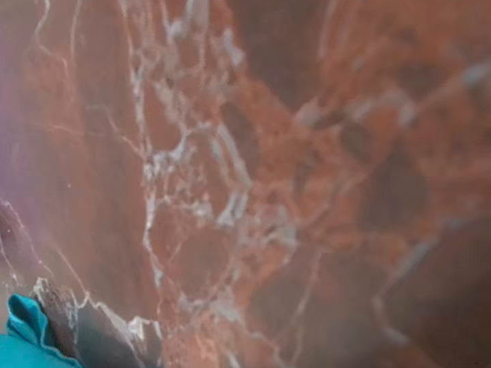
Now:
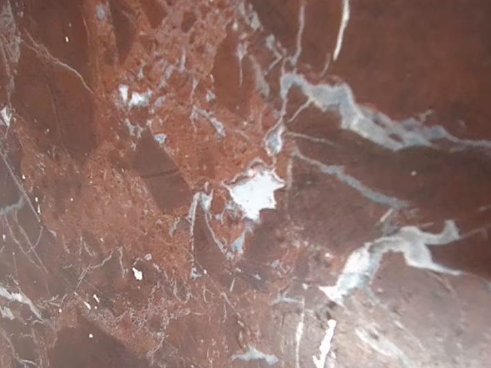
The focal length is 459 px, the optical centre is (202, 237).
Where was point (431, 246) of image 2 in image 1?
out of view
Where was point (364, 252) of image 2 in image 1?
out of view
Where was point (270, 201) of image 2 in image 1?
out of view
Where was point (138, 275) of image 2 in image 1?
out of view
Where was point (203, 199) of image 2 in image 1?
out of view
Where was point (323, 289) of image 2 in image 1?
out of view
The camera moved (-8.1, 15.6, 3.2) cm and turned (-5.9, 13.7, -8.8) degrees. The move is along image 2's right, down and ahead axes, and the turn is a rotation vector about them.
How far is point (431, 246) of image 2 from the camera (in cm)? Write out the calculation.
In image 1: out of view, so can't triangulate
Depth ≈ 11.5 cm
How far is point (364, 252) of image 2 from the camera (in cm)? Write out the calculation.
In image 1: out of view, so can't triangulate
Depth ≈ 12.8 cm
